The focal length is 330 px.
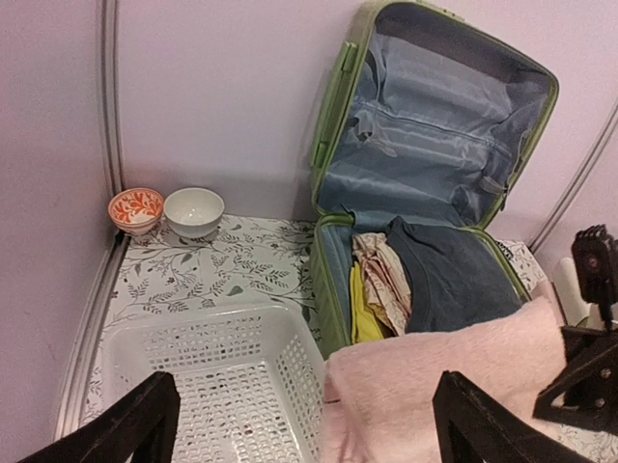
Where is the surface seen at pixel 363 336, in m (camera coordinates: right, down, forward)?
(0.076, 0.145, 0.417)

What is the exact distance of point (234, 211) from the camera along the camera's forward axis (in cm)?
71.4

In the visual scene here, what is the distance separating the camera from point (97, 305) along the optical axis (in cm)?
49.3

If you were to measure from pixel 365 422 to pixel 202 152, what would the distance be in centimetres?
57.9

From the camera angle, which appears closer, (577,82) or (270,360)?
(270,360)

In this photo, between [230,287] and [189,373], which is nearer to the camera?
[189,373]

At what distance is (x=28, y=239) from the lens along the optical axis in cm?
31.7

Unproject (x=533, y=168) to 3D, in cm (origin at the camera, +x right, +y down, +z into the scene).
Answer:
(60.6, -15.7, 72.5)

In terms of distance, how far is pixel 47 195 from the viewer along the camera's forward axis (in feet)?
1.18

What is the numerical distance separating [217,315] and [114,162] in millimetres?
396

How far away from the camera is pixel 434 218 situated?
67.2 cm

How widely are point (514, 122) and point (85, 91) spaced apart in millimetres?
816

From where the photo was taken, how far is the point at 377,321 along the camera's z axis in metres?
0.46

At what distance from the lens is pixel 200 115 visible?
1.831 feet

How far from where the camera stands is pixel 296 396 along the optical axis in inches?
16.11

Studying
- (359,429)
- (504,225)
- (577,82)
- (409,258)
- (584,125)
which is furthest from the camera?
(504,225)

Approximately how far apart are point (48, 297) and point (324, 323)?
41.7 centimetres

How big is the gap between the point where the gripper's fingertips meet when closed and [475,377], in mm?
98

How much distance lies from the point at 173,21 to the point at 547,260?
118.3cm

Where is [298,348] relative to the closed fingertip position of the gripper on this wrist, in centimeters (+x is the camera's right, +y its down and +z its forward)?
(-1.0, 10.8, 32.0)

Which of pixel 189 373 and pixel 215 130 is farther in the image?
pixel 215 130

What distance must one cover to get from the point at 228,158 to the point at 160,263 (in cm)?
24.1

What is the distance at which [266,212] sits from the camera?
72.7cm

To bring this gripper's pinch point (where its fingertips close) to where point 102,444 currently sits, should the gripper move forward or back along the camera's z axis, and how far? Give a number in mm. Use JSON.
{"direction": "back", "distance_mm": 42}

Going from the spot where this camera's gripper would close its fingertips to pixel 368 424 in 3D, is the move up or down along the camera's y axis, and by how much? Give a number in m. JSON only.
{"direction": "down", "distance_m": 0.042}

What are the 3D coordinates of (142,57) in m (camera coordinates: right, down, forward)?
(-0.279, -0.290, 0.463)

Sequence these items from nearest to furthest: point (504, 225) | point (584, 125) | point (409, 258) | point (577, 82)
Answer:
1. point (409, 258)
2. point (577, 82)
3. point (584, 125)
4. point (504, 225)
